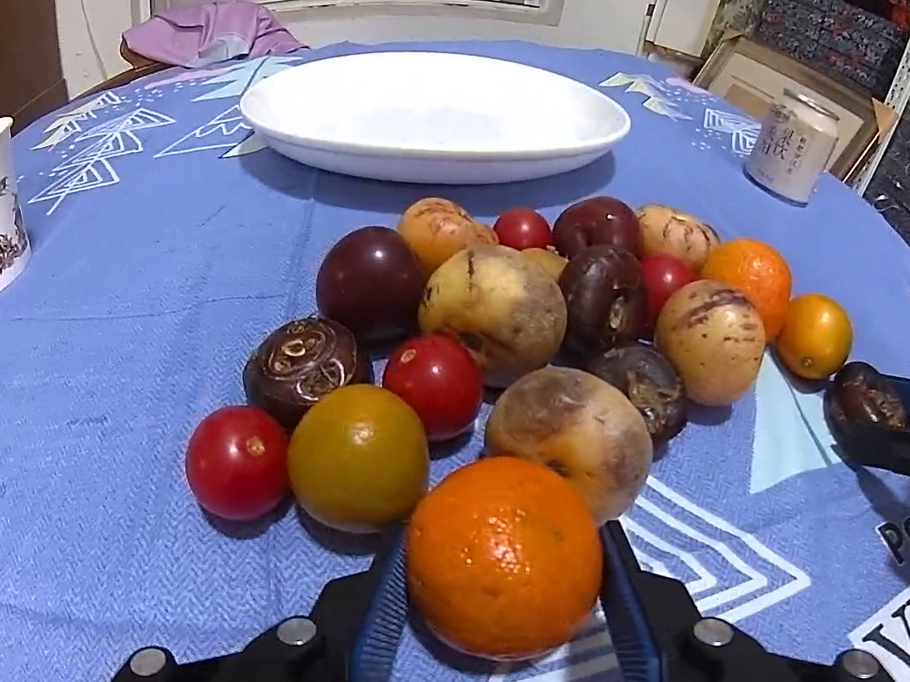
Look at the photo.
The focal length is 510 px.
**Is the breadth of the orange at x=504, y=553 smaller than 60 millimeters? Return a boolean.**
True

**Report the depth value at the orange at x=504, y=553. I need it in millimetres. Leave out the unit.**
95

